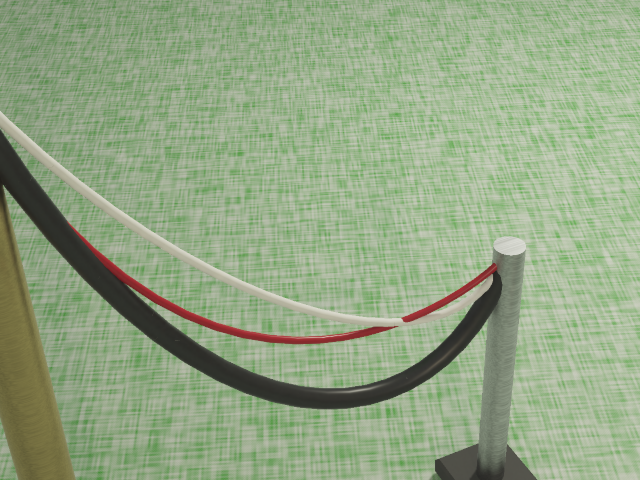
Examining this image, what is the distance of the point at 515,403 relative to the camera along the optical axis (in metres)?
0.808

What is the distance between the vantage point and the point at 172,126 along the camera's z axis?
1182mm

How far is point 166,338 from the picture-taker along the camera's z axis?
21.11 inches

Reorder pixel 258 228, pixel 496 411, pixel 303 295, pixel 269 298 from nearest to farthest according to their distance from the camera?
pixel 269 298
pixel 496 411
pixel 303 295
pixel 258 228

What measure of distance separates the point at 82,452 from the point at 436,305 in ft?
1.044

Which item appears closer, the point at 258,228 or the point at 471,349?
the point at 471,349

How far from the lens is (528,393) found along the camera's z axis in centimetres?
81.6

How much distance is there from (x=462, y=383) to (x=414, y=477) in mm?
105

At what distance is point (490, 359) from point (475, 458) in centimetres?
11.3

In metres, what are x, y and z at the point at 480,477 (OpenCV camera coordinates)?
(0.111, 0.164, 0.727)

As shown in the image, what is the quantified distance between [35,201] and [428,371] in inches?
10.91

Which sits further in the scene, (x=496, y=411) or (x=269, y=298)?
(x=496, y=411)

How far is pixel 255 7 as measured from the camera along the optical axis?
144.7cm

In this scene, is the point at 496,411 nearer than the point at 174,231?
Yes

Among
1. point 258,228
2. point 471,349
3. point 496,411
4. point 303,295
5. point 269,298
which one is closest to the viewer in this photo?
point 269,298

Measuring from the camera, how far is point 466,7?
56.00 inches

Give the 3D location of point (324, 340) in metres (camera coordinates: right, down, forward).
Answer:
(0.003, 0.056, 0.592)

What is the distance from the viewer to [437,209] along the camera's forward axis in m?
1.028

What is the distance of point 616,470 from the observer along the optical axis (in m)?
0.750

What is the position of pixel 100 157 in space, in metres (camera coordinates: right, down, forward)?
(-0.236, -0.089, 1.132)

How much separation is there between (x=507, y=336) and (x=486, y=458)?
0.359ft

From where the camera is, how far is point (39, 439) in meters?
0.525

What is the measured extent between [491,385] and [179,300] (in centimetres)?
34.6
